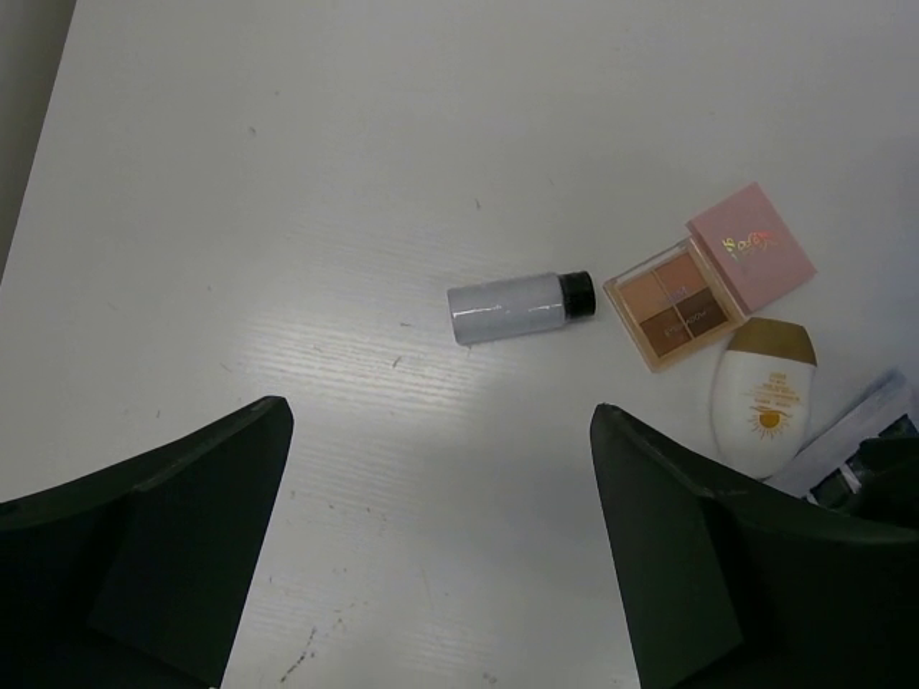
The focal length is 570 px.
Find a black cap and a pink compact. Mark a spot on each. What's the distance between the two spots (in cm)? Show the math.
Black cap: pixel (579, 294), depth ≈ 34.9 cm
Pink compact: pixel (694, 293), depth ≈ 37.0 cm
Difference in the image plane ≈ 8.1 cm
Depth difference = 37.0 − 34.9 = 2.1 cm
Total distance = √(difference in the image plane² + depth difference²) = √(8.1² + 2.1²) = 8.4 cm
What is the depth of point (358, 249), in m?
0.388
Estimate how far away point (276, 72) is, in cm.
40.3
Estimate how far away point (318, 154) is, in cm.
39.5
